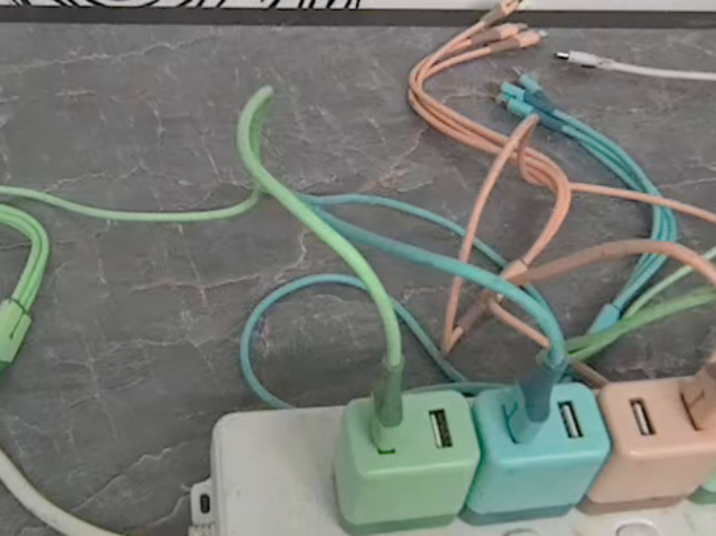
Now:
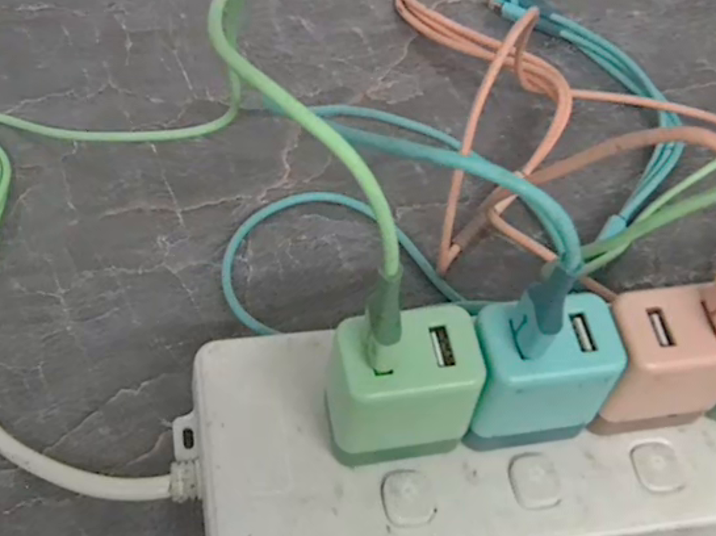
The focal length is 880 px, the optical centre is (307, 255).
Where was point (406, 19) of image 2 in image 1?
[418, 111]
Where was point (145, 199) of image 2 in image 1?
[170, 275]
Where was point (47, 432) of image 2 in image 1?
[75, 494]
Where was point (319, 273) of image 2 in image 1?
[331, 350]
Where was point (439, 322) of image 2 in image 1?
[438, 406]
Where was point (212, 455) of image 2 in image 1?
[226, 521]
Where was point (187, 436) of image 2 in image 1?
[203, 502]
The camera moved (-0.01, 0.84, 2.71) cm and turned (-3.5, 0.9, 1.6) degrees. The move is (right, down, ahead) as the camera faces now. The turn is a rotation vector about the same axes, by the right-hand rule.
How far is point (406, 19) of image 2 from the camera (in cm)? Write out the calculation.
In image 1: (418, 111)
Lens distortion: small, but non-square pixels can throw off triangulation
Depth by eye ≈ 43.5 cm
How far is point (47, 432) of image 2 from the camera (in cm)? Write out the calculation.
In image 1: (75, 494)
Lens distortion: small, but non-square pixels can throw off triangulation
Depth by eye ≈ 30.4 cm
